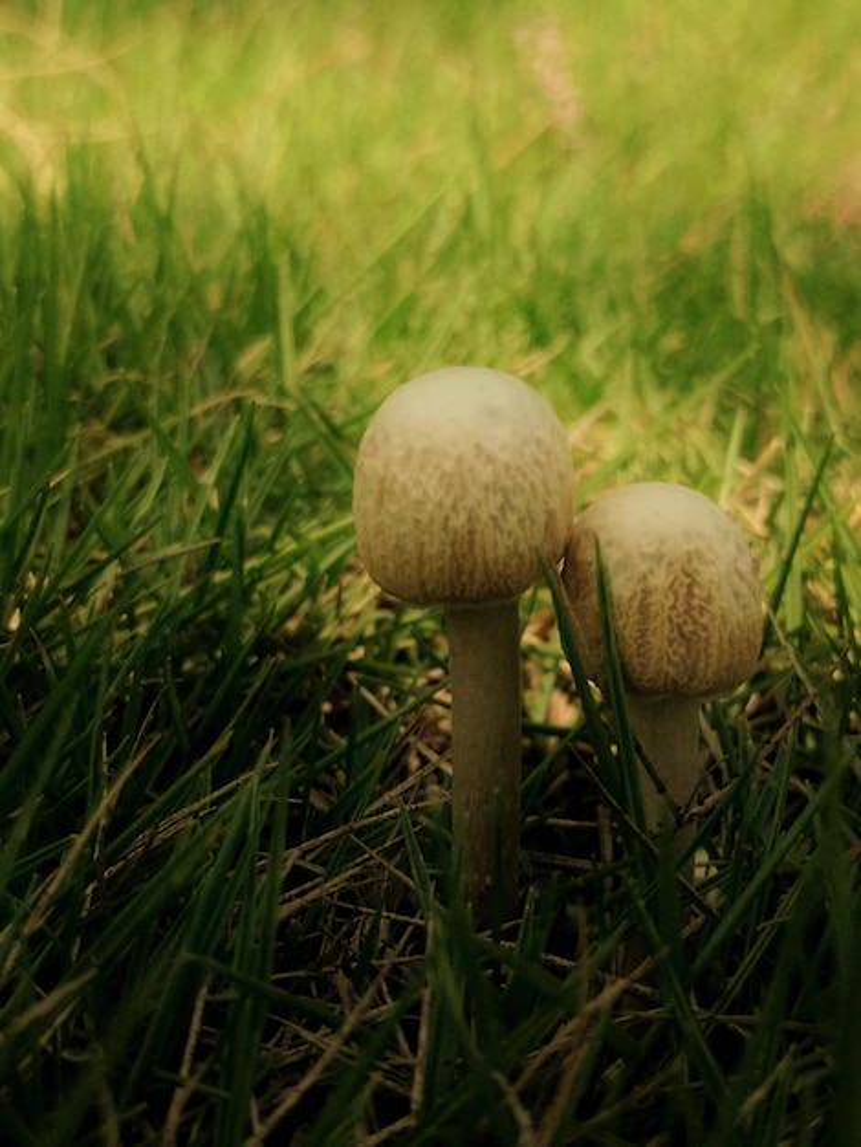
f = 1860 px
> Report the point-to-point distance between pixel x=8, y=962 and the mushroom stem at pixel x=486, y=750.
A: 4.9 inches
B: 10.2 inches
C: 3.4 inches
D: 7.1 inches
C: 3.4 inches
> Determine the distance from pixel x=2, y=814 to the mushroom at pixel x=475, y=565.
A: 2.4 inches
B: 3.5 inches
B: 3.5 inches
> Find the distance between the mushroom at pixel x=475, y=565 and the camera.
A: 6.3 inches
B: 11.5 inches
B: 11.5 inches
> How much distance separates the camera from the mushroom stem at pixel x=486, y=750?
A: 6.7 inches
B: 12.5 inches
B: 12.5 inches
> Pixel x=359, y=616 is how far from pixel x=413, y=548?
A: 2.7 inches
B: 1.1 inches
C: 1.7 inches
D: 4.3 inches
D: 4.3 inches
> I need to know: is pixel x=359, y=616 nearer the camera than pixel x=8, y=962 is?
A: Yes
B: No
B: No
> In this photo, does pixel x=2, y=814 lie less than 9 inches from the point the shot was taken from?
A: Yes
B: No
B: No
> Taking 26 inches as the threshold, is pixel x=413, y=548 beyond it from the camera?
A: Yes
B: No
B: No
